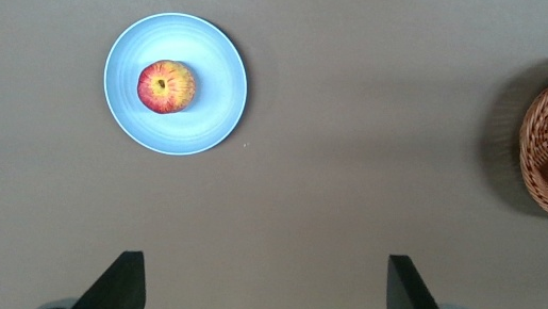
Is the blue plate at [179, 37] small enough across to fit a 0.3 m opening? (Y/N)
Y
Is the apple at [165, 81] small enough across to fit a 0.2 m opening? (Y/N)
Y
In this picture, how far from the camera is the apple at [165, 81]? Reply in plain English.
Estimated at 0.534 m.
